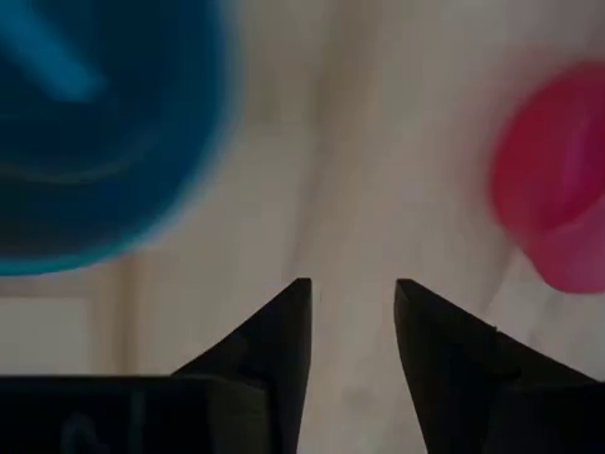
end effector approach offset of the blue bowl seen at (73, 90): 0.06 m.
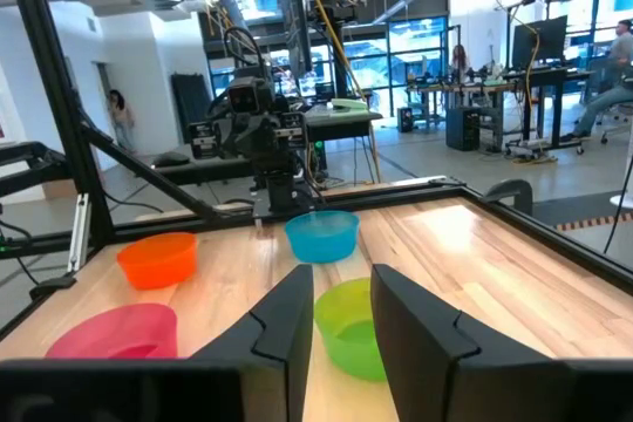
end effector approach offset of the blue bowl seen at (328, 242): 0.41 m.
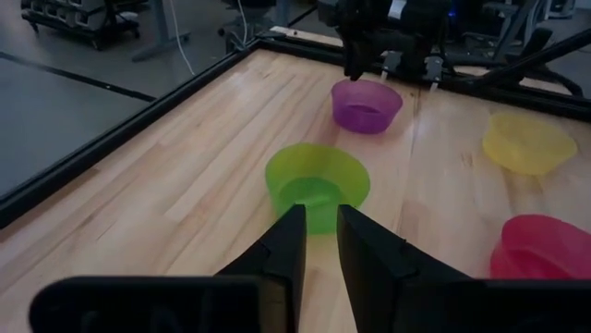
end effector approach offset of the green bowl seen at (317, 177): 0.28 m.
